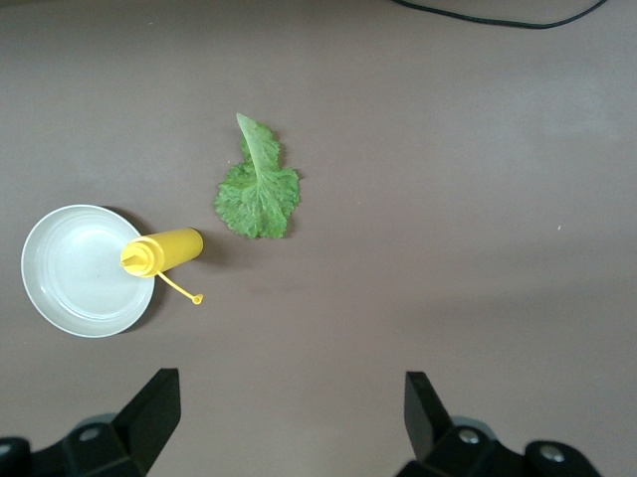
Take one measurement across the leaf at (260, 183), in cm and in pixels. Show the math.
Physical span ~ 14.5 cm
Opposite edges: (247, 236), (273, 137)
Apparent span = sqrt((273 - 247)**2 + (236 - 137)**2) = 102 px
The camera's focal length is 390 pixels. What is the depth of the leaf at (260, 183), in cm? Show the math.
Depth = focal length * physical span / apparent span = 390 * 14.5 / 102 = 55.4 cm
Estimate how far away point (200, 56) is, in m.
0.533
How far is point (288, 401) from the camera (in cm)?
59.6
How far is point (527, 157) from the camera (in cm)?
53.2
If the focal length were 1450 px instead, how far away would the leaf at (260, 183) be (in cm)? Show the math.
Depth = focal length * physical span / apparent span = 1450 * 14.5 / 102 = 206.1 cm
